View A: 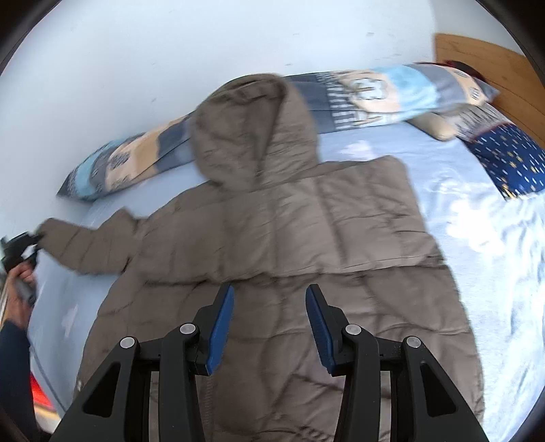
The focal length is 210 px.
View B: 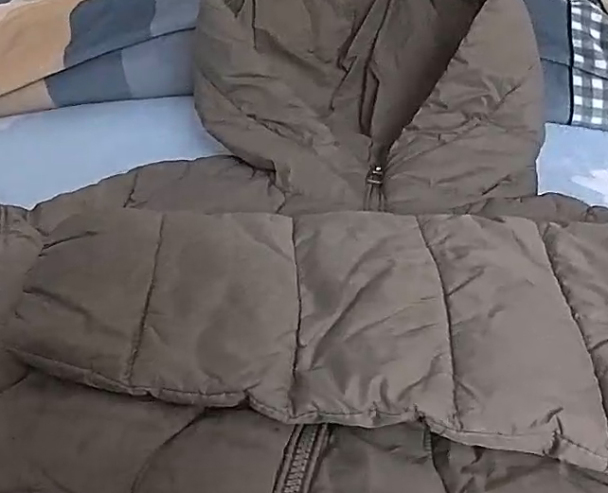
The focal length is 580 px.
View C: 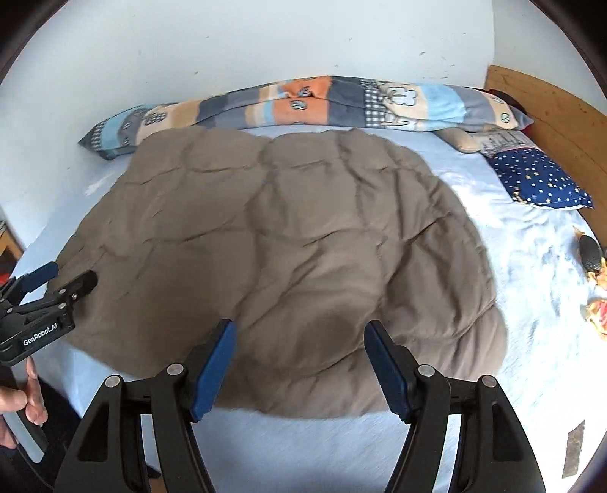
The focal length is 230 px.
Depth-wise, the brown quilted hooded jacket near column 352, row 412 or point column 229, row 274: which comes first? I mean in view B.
It looks like the brown quilted hooded jacket near column 352, row 412 is nearer.
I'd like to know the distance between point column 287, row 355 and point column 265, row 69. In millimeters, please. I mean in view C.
Roughly 1134 millimetres in a straight line.
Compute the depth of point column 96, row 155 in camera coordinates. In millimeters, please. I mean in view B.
Point column 96, row 155 sits about 542 millimetres away.
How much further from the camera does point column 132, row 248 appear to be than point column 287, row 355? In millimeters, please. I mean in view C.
It's 46 millimetres farther away.
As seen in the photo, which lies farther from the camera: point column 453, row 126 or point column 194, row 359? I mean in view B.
I'd go with point column 453, row 126.
